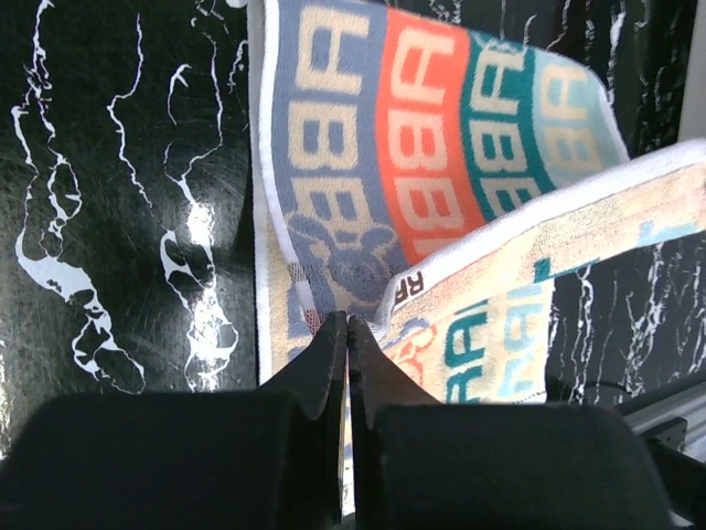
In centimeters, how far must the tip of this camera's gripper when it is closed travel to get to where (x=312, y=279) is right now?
7.6

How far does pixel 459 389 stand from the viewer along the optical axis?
32.0 centimetres

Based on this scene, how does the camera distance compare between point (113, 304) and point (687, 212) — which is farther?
point (687, 212)

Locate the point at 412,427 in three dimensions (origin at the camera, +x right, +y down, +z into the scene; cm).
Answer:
(0.4, 1.2, 3.3)

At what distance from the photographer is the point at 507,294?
0.332 meters

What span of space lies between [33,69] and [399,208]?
17.7cm

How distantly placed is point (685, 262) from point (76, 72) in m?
0.593

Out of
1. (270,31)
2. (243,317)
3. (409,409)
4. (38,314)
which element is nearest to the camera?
(409,409)

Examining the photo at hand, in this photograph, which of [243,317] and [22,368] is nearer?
[22,368]

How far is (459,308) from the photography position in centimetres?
20.0

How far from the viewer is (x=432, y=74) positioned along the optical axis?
246 mm

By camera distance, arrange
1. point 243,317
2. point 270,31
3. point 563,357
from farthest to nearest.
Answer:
point 563,357 > point 243,317 > point 270,31

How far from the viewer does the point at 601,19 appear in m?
0.344

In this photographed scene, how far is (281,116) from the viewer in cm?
21.5

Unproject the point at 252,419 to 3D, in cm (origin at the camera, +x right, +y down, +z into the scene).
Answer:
(-0.8, 1.2, 3.3)

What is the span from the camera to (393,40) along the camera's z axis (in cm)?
23.0

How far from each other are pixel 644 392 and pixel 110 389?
542 mm

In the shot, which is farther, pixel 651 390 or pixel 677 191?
pixel 651 390

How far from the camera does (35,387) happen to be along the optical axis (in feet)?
0.609

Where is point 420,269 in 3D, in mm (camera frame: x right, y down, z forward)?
(28, 0, 184)

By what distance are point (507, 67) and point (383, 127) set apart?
0.102 meters

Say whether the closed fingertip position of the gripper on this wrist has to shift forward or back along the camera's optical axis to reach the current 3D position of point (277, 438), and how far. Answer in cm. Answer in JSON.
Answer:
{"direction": "back", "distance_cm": 11.3}

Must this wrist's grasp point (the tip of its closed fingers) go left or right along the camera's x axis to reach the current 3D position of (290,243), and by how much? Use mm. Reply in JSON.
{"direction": "left", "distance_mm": 31}

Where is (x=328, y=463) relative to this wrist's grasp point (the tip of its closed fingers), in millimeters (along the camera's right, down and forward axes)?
(-2, 8, -88)

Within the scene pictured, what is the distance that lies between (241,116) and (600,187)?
0.183 m

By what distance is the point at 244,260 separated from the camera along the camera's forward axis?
0.225 metres

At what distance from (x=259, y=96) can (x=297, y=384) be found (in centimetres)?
17.5
